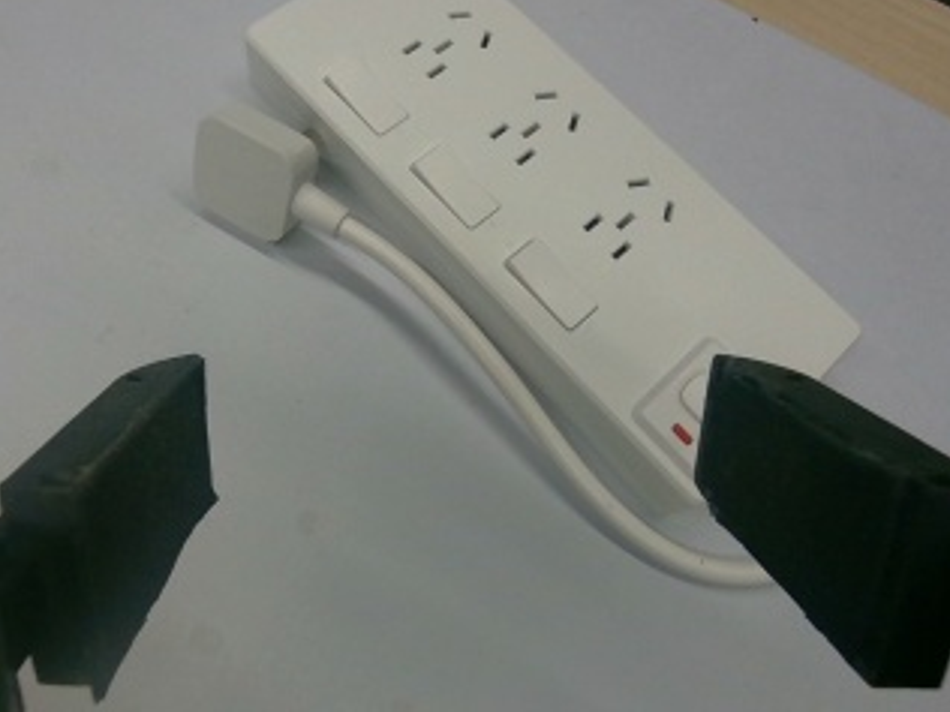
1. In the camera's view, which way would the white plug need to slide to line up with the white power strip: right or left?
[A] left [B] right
[B]
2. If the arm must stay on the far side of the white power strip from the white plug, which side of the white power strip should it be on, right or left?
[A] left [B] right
[B]
